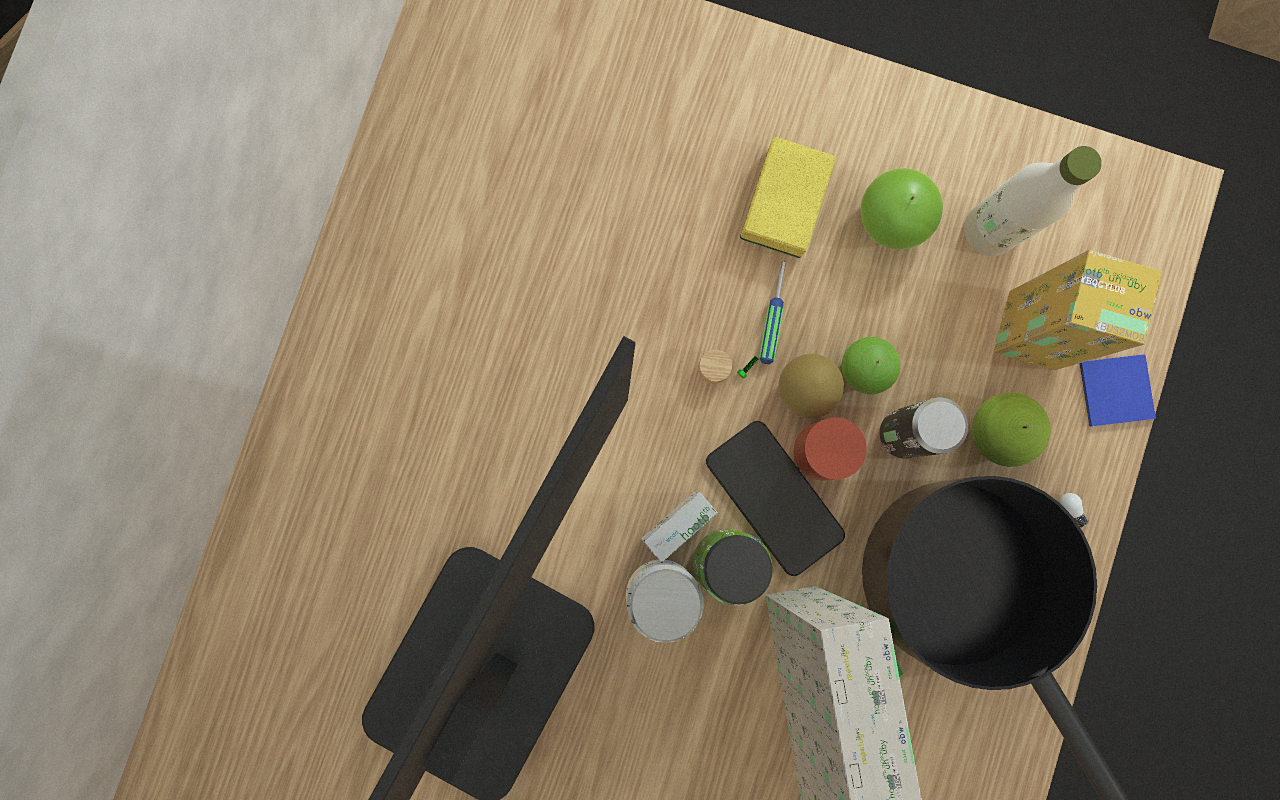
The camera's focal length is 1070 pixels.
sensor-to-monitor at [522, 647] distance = 110 centimeters.
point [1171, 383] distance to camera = 201 centimeters.
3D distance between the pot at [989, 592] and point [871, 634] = 36 centimeters.
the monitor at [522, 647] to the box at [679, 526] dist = 21 centimeters.
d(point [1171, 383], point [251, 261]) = 170 centimeters.
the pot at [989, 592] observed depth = 112 centimeters.
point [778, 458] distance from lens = 113 centimeters.
